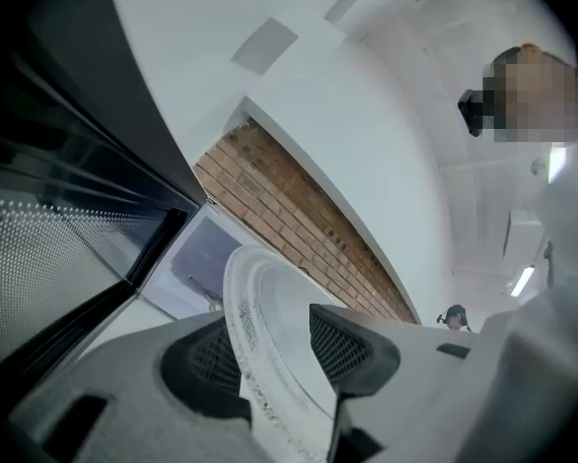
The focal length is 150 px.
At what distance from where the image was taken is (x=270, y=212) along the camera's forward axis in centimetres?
68.4

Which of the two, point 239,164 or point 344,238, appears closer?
point 239,164

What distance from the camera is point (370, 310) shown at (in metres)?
1.059

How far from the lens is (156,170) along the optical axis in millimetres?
75

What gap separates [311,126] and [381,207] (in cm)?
55.0

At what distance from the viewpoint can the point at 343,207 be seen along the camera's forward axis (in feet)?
2.457

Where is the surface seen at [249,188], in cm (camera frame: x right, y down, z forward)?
(-16.9, -18.9, 63.9)

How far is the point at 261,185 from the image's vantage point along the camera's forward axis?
2.161ft

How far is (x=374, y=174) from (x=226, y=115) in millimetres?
751

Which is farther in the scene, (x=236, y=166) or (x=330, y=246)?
(x=330, y=246)

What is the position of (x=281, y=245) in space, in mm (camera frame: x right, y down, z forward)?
(-35, 64, 714)

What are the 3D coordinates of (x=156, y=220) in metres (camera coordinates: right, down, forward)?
(-0.159, -0.013, 0.147)

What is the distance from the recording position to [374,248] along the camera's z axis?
86.5 cm

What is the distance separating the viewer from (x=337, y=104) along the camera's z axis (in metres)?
0.613

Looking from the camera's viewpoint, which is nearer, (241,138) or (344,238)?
(241,138)

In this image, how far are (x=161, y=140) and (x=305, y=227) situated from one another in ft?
2.370

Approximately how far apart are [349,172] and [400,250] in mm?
640

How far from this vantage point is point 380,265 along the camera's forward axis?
1.061 meters

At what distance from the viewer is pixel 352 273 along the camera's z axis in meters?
0.928

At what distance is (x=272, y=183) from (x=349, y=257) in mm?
628

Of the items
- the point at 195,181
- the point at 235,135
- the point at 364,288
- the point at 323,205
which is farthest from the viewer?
the point at 364,288

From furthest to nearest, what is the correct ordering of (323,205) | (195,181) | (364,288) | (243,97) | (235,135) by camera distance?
1. (364,288)
2. (323,205)
3. (235,135)
4. (243,97)
5. (195,181)

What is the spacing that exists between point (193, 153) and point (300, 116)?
454 millimetres
